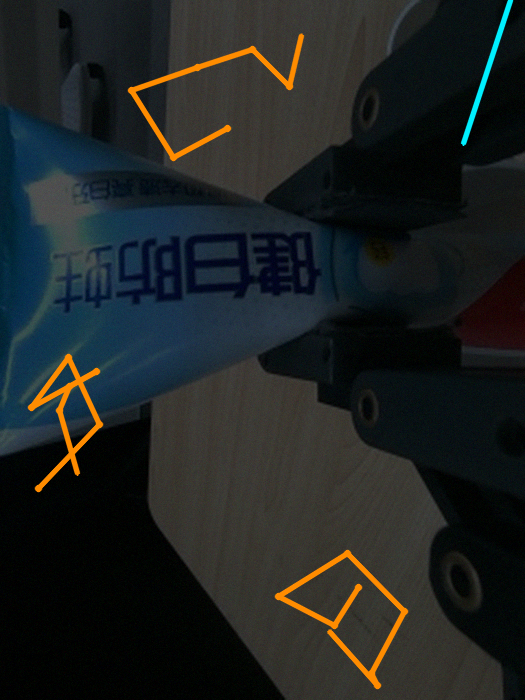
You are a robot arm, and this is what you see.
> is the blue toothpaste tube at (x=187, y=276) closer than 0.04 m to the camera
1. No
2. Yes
1
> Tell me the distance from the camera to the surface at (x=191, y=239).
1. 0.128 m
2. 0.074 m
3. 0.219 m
2
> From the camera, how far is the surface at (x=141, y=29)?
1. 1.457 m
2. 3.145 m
1
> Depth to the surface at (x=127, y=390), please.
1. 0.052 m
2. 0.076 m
2
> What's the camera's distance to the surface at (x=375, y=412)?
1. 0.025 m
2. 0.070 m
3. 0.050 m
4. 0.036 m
2
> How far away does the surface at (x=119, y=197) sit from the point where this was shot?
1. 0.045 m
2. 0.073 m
2
